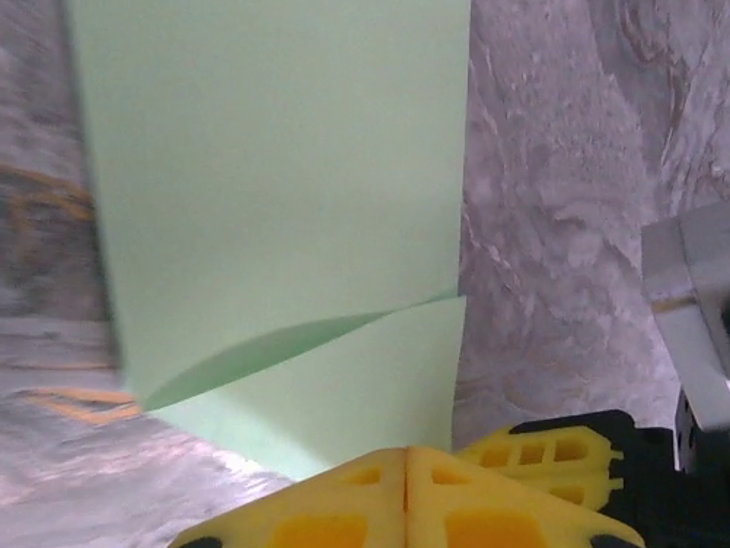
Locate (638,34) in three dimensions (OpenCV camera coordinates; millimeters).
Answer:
(104, -91, 210)

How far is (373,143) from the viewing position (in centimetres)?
14.4

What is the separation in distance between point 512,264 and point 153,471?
0.124 m

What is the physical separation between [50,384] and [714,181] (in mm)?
307

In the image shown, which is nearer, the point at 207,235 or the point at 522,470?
the point at 207,235

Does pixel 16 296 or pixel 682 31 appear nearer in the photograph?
pixel 16 296

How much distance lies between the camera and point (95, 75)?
0.102m

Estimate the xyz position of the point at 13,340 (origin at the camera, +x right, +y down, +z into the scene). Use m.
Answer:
(-0.062, 0.012, 0.104)

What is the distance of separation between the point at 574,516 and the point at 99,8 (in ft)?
0.355

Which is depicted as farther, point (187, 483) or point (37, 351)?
point (187, 483)

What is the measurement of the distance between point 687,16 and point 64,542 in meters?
0.279

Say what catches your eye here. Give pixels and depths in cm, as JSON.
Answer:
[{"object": "paper plane", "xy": [271, 134], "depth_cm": 12.6}]

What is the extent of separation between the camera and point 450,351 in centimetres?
18.1

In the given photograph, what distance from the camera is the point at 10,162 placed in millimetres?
97

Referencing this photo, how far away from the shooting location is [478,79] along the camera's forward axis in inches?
6.38

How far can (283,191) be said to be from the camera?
0.131m

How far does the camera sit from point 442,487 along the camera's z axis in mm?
74

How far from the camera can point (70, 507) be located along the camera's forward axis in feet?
0.384
